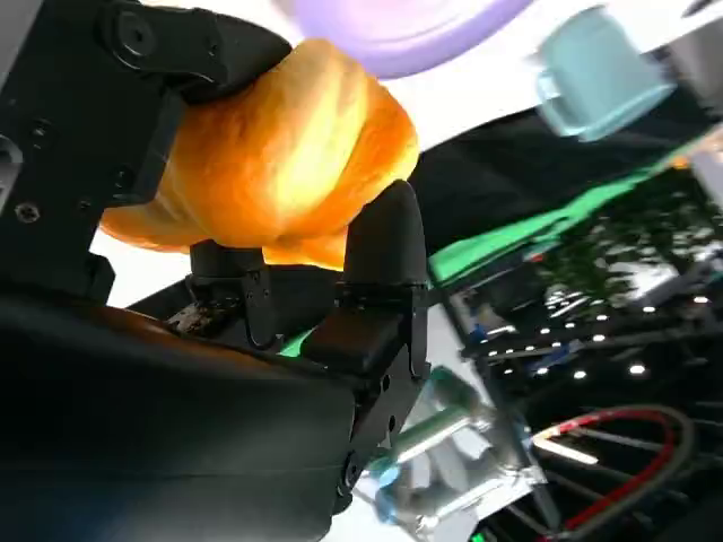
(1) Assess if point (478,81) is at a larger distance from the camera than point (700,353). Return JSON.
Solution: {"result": false}
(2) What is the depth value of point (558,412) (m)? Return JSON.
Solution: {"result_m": 4.49}
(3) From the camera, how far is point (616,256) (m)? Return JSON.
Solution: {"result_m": 4.30}
